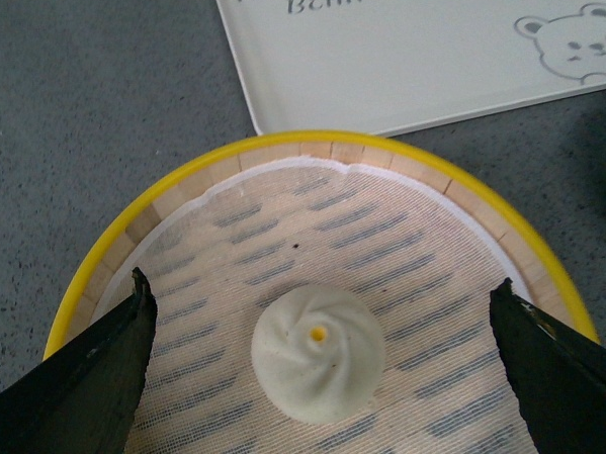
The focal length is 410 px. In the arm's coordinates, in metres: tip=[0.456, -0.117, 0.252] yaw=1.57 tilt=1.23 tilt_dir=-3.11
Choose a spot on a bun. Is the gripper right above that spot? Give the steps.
Bun: at (318, 351)
Spot straight below the gripper: (317, 389)
Gap right in the image ≈ 0.001 m
Gap up in the image ≈ 0.013 m
Image right, in the arm's axes = (cos(yaw), sin(yaw)) = (cos(1.57), sin(1.57)) = (0.001, 1.000)
Image up, in the arm's axes = (-sin(yaw), cos(yaw)) = (-1.000, 0.001)
Move = gap right * image right + gap up * image up = 0.001 * (0.001, 1.000) + 0.013 * (-1.000, 0.001) = (-0.013, 0.001) m
Target = tip + move = (0.456, -0.117) + (-0.013, 0.001) = (0.443, -0.116) m
Length of the move = sqrt((-0.013)^2 + 0.001^2) = 0.013 m
Lined up (within 0.02 m)? 0.013 < 0.02, so yes
